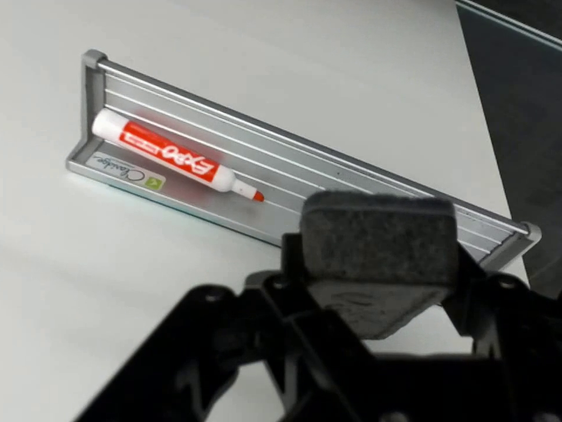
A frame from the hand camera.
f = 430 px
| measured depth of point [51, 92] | 326mm |
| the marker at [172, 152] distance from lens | 283mm |
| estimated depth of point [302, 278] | 136mm |
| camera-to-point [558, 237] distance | 1661mm |
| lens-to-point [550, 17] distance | 1150mm |
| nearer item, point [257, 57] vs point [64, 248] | point [64, 248] |
